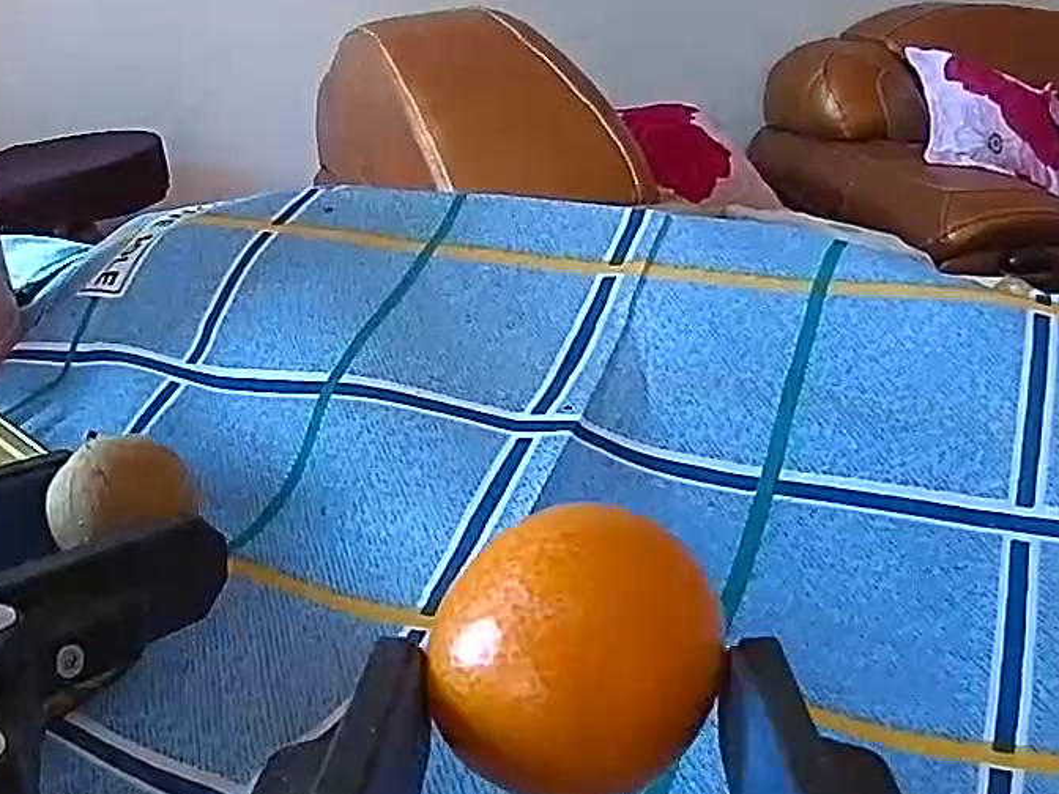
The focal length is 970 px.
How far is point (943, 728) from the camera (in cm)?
21.3
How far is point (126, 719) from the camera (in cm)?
22.3
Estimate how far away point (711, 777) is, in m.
0.205
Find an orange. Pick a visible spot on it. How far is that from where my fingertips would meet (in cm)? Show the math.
Where the fingertips would meet: pixel (575, 681), depth ≈ 12.9 cm
Orange: pixel (577, 641), depth ≈ 10.7 cm
Ahead = object depth - fingertip depth = 10.7 - 12.9 = -2.2 cm
Right of the fingertips ≈ 0.0 cm
Down from the fingertips ≈ -1.1 cm
Straight-line distance = √(ahead² + right² + down²) = √((-2.2)² + 0.0² + (-1.1)²) = 2.5 cm
